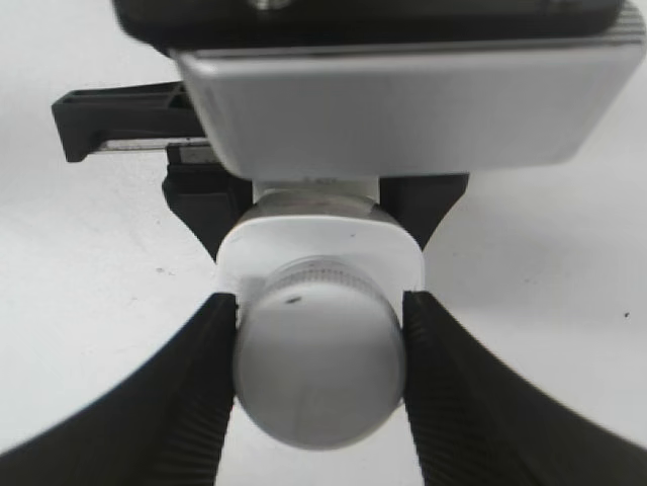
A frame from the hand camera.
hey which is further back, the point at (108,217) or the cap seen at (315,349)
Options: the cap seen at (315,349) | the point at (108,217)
the point at (108,217)
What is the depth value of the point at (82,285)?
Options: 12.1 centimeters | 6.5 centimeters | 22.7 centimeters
22.7 centimeters
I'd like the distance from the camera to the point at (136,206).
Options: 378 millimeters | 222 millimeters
222 millimeters
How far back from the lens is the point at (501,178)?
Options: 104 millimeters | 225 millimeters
225 millimeters
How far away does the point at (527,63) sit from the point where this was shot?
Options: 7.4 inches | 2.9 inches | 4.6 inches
2.9 inches
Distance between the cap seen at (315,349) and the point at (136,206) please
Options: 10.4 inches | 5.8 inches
5.8 inches
